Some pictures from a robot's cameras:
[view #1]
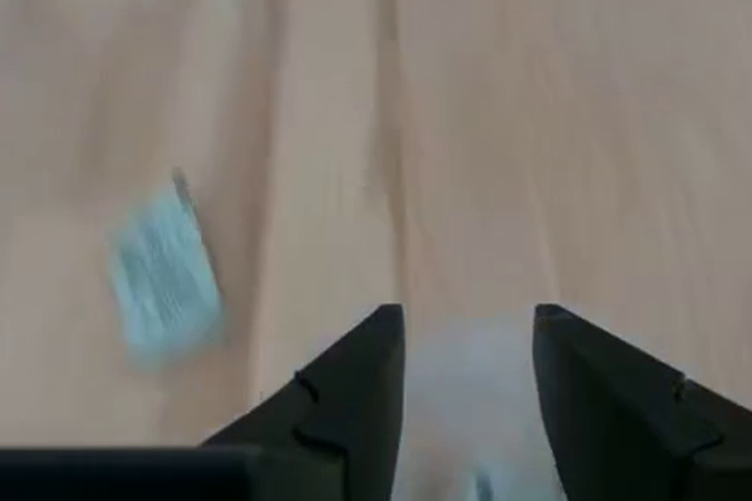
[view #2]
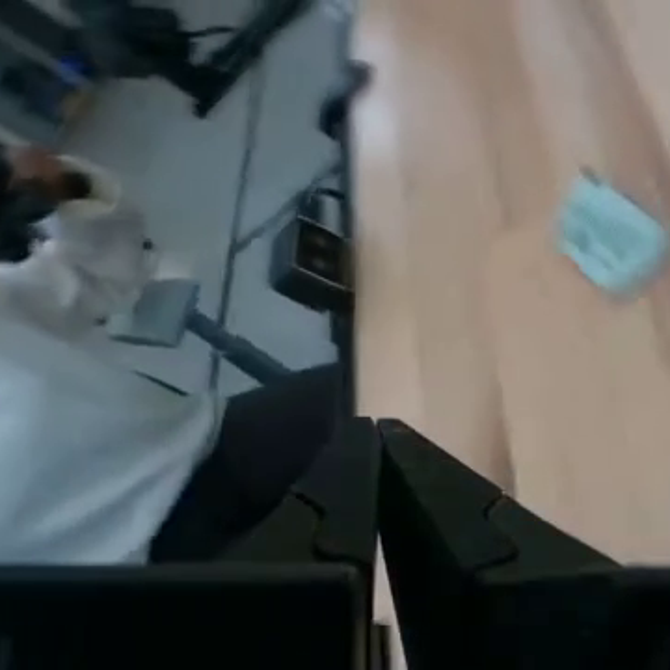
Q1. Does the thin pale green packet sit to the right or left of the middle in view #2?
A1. Right.

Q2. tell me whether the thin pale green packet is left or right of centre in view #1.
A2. Left.

